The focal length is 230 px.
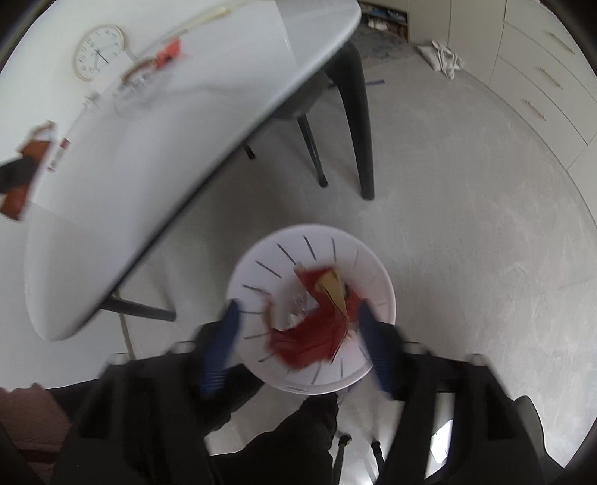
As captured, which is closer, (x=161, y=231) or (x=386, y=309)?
(x=161, y=231)

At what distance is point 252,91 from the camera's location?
156 millimetres

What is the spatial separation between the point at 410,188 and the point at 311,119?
2.117ft

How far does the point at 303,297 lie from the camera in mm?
530

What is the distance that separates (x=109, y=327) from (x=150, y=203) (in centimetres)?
150.0

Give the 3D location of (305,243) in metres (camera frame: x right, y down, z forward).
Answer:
(0.012, -0.004, 0.394)

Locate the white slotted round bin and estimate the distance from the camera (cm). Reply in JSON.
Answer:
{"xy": [377, 261], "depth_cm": 30.4}

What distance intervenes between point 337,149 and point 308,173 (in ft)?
0.62

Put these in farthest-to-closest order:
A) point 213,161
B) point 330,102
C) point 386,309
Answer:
point 330,102, point 386,309, point 213,161

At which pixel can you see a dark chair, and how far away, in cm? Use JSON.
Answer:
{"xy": [305, 99], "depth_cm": 59.3}

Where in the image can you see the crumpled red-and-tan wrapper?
(317, 328)

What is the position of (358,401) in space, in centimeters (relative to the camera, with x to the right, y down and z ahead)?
(22.2, 57.0, 68.5)

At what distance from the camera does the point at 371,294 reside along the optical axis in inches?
15.71

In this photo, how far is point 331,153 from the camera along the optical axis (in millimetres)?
1016

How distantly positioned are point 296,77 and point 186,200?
0.13m

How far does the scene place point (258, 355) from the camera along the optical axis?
34.2 centimetres

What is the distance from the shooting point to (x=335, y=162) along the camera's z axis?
3.268ft

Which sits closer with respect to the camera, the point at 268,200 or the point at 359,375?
the point at 359,375

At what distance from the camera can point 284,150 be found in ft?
3.57

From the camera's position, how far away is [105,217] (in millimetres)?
163
